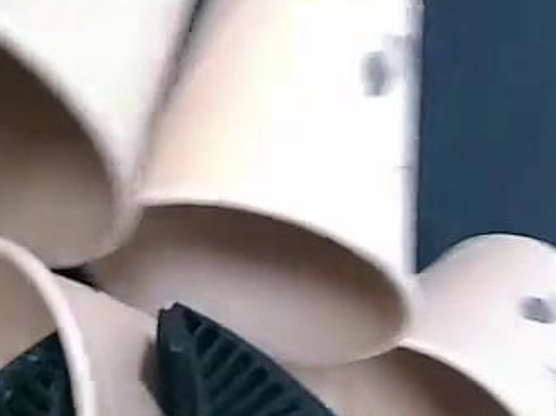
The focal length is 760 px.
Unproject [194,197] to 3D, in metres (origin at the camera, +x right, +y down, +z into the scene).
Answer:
(-0.015, -0.002, 0.137)

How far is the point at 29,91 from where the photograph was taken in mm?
169

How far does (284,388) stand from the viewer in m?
0.110

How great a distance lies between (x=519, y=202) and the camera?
1.098 ft

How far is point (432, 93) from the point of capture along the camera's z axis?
305 mm

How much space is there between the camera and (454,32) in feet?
1.061

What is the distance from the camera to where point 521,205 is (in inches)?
13.21

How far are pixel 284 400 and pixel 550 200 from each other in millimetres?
273

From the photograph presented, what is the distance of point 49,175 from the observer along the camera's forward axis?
0.163 m

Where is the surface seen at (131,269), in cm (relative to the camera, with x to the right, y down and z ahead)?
(-3.5, 1.5, 17.9)

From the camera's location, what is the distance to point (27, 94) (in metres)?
0.169

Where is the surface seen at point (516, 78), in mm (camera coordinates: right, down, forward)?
(102, -56, 351)

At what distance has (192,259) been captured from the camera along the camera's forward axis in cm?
18.2
